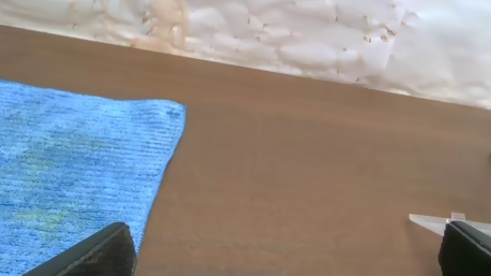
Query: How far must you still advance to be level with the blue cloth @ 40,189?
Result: approx. 15.5 cm
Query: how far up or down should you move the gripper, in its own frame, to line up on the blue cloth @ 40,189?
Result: 11.6 cm down
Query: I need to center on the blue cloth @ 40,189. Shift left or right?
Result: left
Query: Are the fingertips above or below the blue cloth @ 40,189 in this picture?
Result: below
